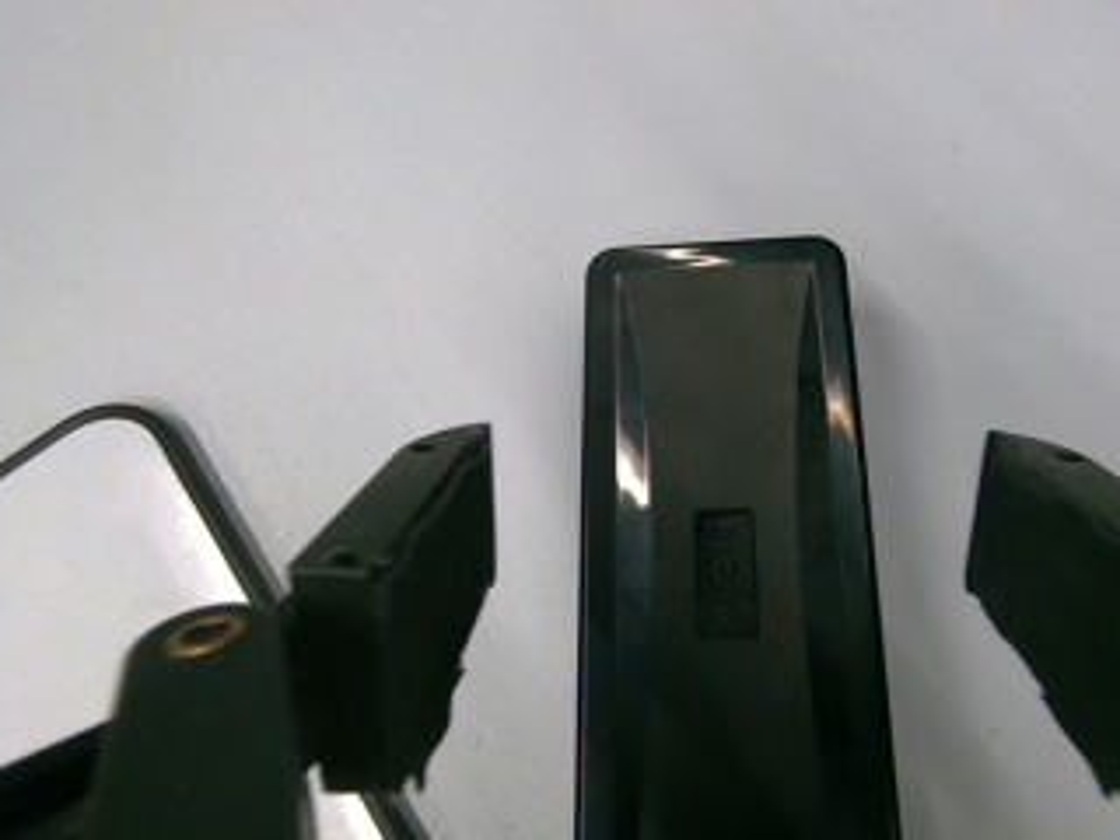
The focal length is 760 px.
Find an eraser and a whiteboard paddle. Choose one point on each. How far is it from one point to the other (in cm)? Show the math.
Eraser: pixel (722, 565), depth ≈ 12.5 cm
Whiteboard paddle: pixel (57, 579), depth ≈ 16.3 cm
Offset in the image plane ≈ 14.1 cm
Depth offset = 16.3 - 12.5 = 3.8 cm
Distance = sqrt(offset in the image plane^2 + depth offset^2) = sqrt(14.1^2 + 3.8^2) = 14.6 cm
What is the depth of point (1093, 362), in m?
0.160
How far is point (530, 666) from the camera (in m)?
0.151
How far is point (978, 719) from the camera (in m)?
0.141
